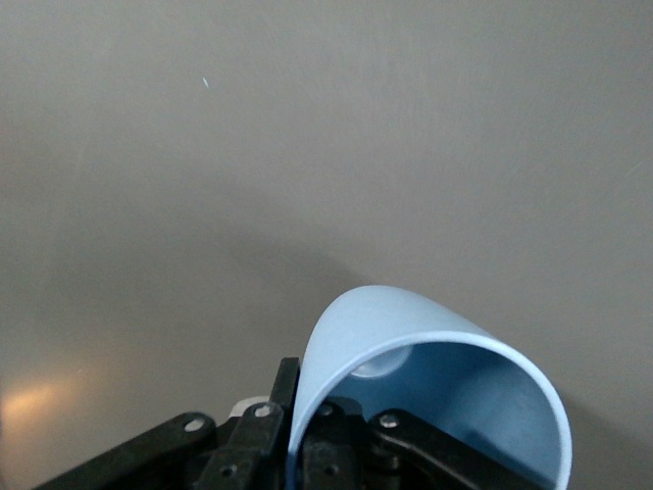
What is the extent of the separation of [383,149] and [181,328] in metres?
0.248

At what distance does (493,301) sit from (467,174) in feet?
0.279

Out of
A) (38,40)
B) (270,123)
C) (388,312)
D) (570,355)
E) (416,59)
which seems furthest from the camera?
(38,40)

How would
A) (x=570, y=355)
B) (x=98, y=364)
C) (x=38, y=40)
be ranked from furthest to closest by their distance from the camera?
(x=38, y=40)
(x=98, y=364)
(x=570, y=355)

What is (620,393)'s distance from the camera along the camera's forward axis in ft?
0.743

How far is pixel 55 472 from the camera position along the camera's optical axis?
46.7cm

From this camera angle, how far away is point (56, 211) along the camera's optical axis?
1.484ft

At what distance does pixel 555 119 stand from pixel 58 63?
1.661ft

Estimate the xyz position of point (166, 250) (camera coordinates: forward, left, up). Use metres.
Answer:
(0.379, 0.156, -0.001)

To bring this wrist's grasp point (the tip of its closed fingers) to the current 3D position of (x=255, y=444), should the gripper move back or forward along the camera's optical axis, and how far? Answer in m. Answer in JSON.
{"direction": "back", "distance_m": 0.066}

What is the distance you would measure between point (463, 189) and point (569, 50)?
0.099m

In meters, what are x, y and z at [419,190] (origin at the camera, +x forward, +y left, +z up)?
(0.274, -0.062, 0.041)

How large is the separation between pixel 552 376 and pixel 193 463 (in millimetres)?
221

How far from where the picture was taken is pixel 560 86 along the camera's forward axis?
236 mm

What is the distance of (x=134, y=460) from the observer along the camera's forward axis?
96 millimetres

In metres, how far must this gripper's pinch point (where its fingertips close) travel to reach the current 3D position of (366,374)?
0.068

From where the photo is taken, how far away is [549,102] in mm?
239

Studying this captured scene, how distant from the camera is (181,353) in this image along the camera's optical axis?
1.226 ft

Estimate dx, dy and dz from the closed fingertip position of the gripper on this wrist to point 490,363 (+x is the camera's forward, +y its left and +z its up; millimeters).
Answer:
(4, -79, 13)

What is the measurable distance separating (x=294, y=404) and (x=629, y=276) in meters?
0.208

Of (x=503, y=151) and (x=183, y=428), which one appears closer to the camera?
(x=183, y=428)

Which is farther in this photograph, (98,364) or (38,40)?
(38,40)

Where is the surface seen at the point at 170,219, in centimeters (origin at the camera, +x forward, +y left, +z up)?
(37.6, 15.1, 2.8)

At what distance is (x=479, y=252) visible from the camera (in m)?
0.258

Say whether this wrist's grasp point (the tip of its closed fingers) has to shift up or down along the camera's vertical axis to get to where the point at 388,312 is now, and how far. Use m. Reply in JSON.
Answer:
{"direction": "up", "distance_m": 0.037}

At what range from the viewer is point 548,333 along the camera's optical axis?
24.2cm

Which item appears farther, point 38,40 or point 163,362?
point 38,40
